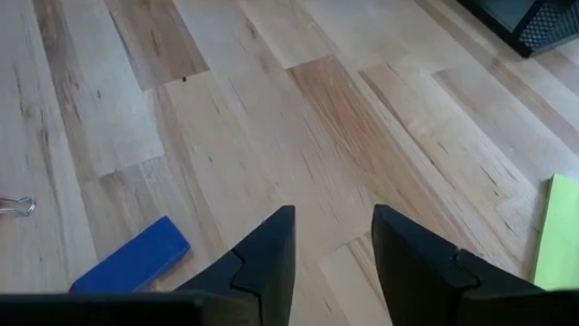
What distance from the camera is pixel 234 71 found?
0.226 m

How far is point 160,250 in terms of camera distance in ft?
0.516

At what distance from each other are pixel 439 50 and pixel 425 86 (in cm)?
4.2

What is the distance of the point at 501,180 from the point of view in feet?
0.636

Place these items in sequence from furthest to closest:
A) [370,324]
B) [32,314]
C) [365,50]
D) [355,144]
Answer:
[365,50] → [355,144] → [370,324] → [32,314]

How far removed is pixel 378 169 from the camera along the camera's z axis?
0.193 metres

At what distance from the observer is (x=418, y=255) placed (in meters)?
0.072

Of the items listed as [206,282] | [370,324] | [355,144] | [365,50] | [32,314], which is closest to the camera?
[32,314]

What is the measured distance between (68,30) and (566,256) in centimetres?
32.3

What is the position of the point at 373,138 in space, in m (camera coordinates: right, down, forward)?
(0.050, -0.015, 0.204)

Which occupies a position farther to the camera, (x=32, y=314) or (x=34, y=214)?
(x=34, y=214)

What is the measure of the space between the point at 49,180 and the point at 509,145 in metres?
0.257

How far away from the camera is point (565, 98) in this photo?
233 mm

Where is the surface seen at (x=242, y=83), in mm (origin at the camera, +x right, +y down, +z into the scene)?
(-29, -50, 221)

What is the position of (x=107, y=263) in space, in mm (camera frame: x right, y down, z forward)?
(-77, 43, 153)

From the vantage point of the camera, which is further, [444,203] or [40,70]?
[40,70]

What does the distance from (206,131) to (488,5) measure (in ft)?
0.819

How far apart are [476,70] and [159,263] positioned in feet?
0.772

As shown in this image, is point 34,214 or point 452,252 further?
point 34,214

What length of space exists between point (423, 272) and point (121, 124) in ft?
0.599

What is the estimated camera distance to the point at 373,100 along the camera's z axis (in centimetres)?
22.0

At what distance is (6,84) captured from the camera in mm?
210

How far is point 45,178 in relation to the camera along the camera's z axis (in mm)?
180
